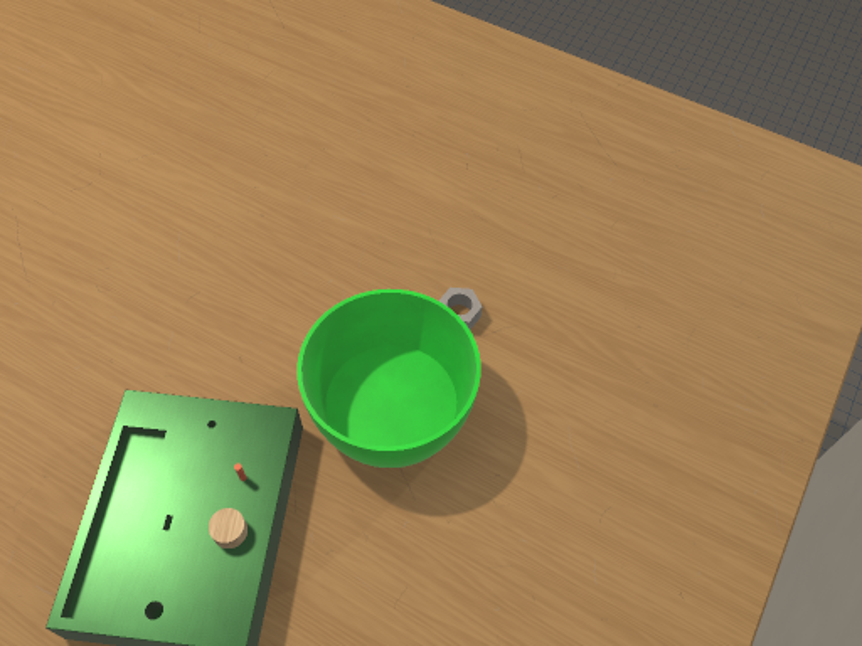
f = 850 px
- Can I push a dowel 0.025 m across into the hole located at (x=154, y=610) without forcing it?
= no
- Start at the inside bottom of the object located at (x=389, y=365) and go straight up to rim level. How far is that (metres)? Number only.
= 0.061
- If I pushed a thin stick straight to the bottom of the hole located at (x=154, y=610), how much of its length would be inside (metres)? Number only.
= 0.020
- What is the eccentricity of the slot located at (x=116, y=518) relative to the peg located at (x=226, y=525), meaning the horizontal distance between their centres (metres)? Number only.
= 0.079
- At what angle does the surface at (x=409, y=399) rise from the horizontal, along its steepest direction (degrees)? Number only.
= 0
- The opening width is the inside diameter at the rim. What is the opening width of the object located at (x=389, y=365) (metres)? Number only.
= 0.125
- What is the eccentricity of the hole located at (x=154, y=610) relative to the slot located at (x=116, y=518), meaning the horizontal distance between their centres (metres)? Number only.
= 0.071
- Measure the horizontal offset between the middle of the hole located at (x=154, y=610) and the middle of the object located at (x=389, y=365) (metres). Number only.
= 0.222
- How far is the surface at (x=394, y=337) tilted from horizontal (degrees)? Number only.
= 70
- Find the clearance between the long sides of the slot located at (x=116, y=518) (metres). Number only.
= 0.032
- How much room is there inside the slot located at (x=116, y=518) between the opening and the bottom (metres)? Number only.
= 0.010
